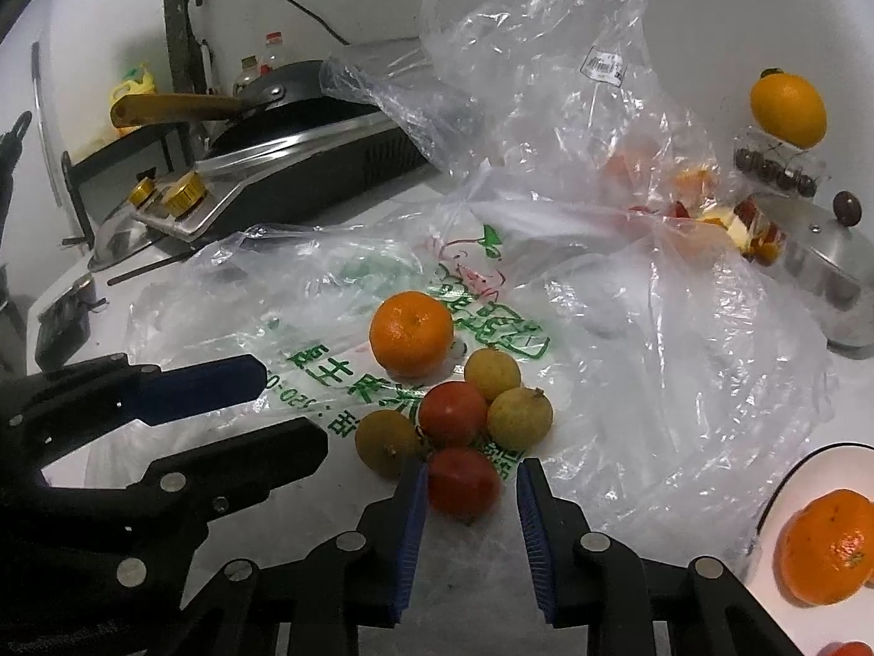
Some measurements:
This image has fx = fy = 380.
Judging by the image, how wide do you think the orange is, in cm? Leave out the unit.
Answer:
3.9
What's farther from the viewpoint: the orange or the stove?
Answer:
stove
